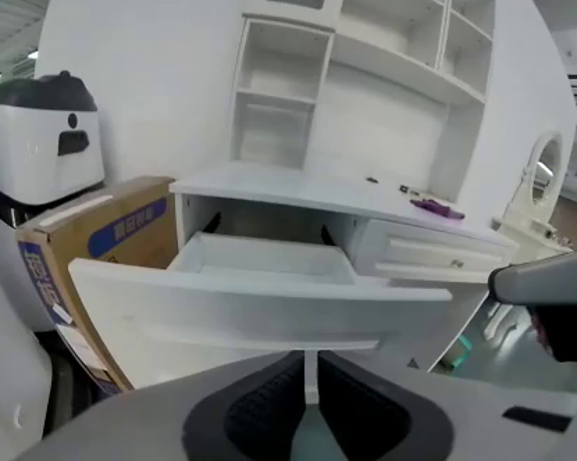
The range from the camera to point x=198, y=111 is 82.3 cm.
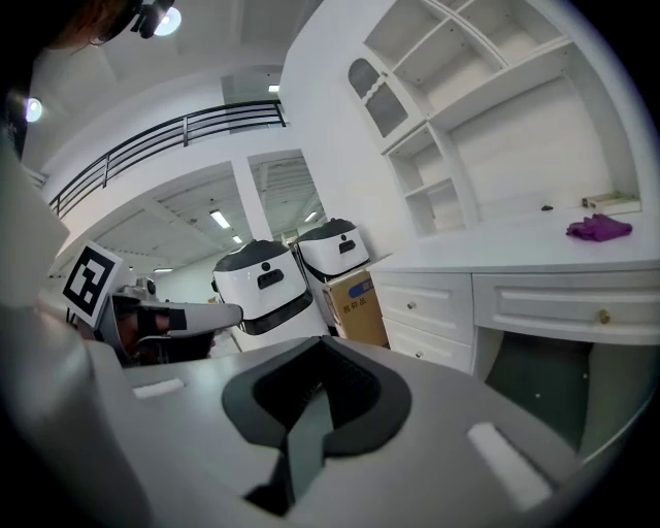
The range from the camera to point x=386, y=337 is 97.0 cm.
